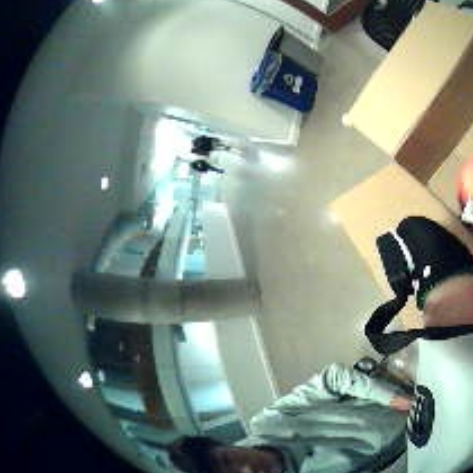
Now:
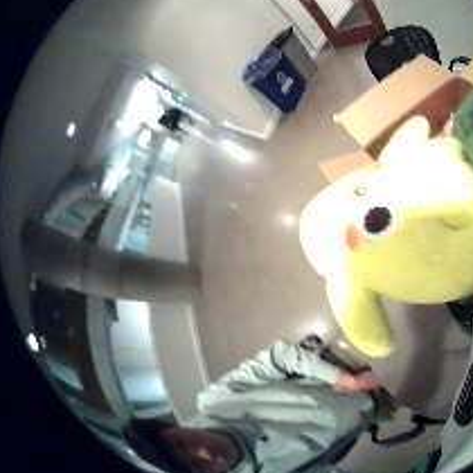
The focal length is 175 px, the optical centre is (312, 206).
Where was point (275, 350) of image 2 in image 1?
[329, 374]
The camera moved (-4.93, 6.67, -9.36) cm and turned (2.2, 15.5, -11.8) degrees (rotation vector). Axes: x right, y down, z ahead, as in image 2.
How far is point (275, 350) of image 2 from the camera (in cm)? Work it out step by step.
Match in image 1: (329, 374)
Lens distortion: too large to triangulate
Depth ≈ 50.6 cm
